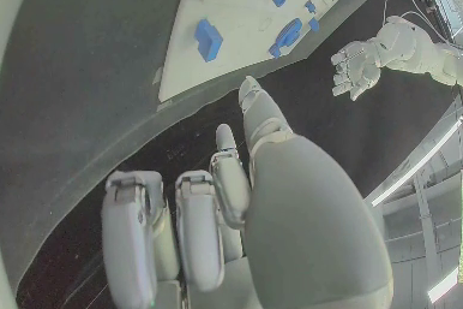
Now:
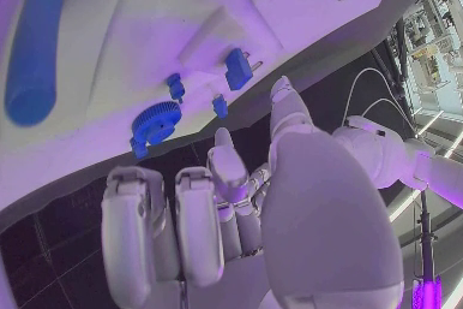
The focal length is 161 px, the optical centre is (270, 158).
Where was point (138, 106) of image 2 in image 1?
[290, 18]
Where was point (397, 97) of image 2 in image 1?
[426, 11]
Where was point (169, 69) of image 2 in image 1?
out of view
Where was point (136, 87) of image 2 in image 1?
[298, 5]
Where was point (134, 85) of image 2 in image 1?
[298, 4]
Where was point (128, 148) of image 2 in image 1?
[263, 57]
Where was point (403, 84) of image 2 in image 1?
out of view
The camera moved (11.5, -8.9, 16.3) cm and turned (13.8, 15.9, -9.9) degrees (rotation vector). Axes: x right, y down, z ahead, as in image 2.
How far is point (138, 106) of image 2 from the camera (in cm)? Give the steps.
Match in image 1: (290, 18)
Lens distortion: too large to triangulate
Depth by eye ≈ 12.0 cm
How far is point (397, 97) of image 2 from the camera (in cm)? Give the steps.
Match in image 1: (426, 11)
Lens distortion: too large to triangulate
Depth by eye ≈ 54.6 cm
